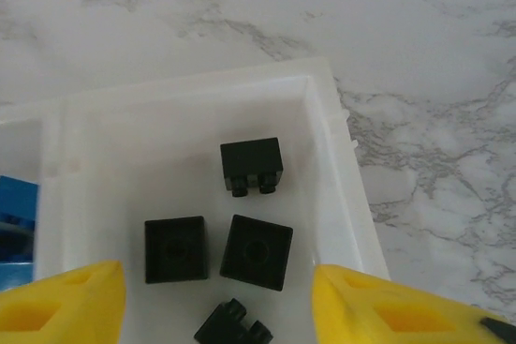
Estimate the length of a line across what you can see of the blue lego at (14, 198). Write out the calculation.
Actual size ~ 2.4 cm
Endpoints: (8, 222), (19, 180)
Size in the image = sqrt((19 - 8)**2 + (222 - 180)**2) = 43 px
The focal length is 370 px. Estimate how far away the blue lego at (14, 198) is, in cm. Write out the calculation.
Depth = focal length * actual size / size in the image = 370 * 2.4 / 43 = 20.7 cm
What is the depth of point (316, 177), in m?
0.18
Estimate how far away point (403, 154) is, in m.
0.23
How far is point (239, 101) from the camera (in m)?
0.17
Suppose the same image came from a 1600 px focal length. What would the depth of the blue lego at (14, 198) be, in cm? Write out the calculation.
Depth = focal length * actual size / size in the image = 1600 * 2.4 / 43 = 89.3 cm
